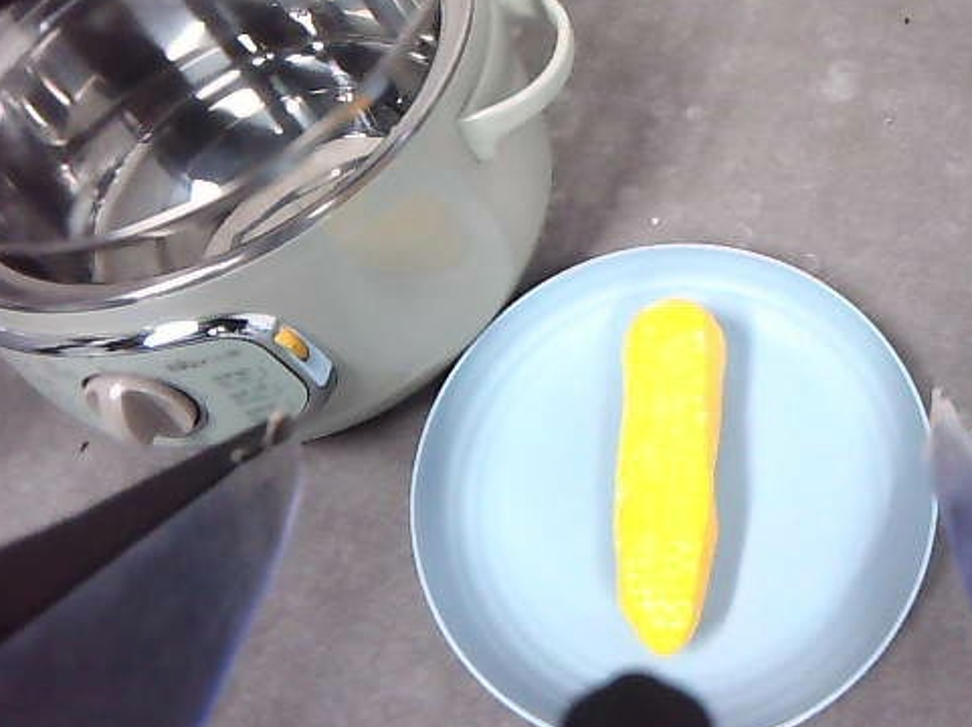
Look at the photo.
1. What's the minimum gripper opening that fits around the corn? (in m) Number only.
0.038
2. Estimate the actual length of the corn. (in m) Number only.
0.132
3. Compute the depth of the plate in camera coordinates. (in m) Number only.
0.372
